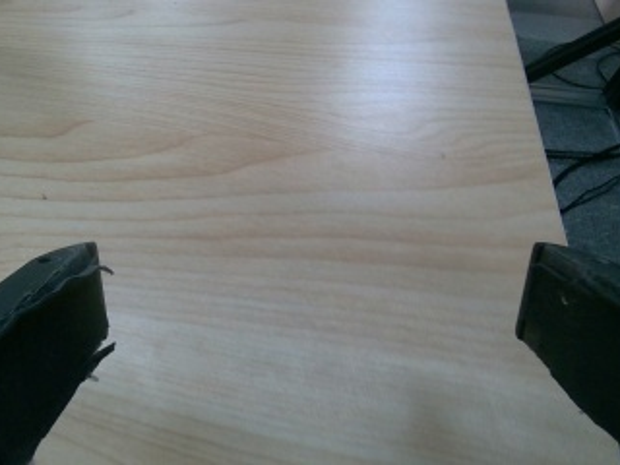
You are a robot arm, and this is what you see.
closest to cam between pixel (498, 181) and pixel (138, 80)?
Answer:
Pixel (498, 181), I think.
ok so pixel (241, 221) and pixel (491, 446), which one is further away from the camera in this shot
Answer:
Pixel (241, 221) is further.
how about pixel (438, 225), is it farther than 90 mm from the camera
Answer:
yep
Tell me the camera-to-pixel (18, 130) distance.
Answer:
Estimated at 175 mm.
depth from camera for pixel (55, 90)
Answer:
It's 192 mm away.
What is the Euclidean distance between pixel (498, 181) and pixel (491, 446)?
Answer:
I'd say 98 mm.
